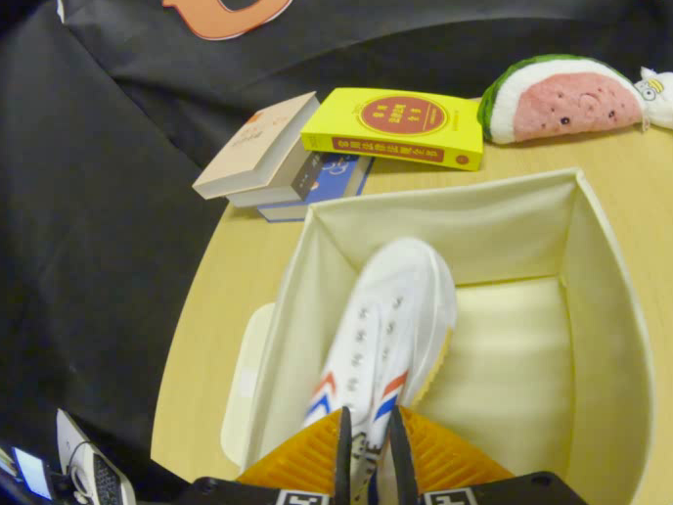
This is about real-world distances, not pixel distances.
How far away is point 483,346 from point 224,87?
83.1 cm

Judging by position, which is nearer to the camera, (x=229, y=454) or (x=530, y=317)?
(x=530, y=317)

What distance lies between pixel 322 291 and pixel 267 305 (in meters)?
0.232

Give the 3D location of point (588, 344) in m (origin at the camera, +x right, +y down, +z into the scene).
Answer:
(0.173, 0.071, 0.158)

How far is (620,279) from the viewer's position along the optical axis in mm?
106

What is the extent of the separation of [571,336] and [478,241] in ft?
0.433

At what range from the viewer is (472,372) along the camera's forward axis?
23.6 cm

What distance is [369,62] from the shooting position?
576 millimetres

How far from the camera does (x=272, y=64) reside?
0.605 metres

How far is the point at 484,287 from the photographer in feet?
0.935

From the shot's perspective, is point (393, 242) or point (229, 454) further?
point (229, 454)

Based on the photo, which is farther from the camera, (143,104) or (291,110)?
(143,104)

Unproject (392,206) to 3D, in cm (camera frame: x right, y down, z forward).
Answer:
(3.7, -3.5, 20.5)

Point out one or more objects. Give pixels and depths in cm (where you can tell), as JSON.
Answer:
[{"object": "open storage box", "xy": [601, 303], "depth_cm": 13.5}, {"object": "shoe", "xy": [386, 333]}]

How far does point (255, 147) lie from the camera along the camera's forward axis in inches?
18.66

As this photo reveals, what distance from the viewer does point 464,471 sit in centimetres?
7.0

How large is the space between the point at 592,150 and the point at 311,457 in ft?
1.767

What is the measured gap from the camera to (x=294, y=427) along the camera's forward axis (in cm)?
14.9
